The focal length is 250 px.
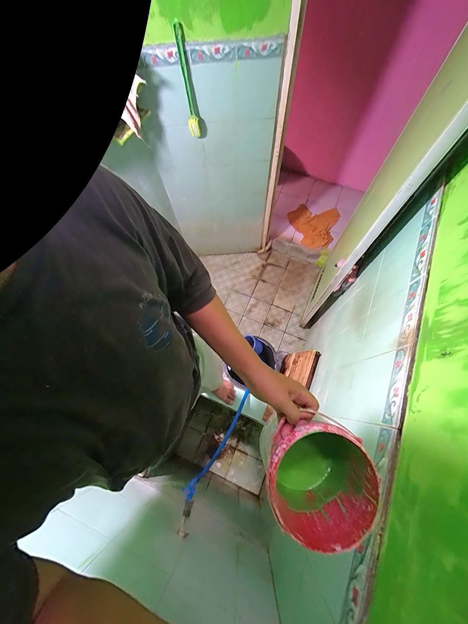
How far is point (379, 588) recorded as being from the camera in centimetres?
45.6

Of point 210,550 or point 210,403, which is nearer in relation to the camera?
point 210,550

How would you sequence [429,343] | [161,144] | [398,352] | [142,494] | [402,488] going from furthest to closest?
[161,144], [142,494], [398,352], [429,343], [402,488]

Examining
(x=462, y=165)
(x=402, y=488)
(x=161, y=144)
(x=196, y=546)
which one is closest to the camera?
(x=402, y=488)

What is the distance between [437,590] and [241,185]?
209.9 cm

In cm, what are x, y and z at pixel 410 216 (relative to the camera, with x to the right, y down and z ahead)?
(64.8, -35.1, 93.1)

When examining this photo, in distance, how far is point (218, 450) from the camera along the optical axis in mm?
1817

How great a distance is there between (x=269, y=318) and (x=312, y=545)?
1986mm

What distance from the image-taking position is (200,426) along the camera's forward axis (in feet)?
6.291

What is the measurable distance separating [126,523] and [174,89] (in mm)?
1937

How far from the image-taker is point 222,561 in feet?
2.932

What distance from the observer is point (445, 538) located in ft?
1.207

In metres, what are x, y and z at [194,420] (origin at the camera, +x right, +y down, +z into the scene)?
(-0.306, 0.831, 1.938)

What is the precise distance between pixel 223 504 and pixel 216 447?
451 millimetres

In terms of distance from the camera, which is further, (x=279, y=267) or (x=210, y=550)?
(x=279, y=267)

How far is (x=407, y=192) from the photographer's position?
2.795 ft

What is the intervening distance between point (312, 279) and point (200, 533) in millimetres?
2109

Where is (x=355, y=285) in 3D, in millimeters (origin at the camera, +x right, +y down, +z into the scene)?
(665, -145, 1389)

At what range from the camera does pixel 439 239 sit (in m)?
0.703

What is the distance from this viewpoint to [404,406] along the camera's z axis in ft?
1.873

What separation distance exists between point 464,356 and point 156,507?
1182 millimetres

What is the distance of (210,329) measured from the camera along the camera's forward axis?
0.474 meters

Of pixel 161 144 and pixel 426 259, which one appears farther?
pixel 161 144
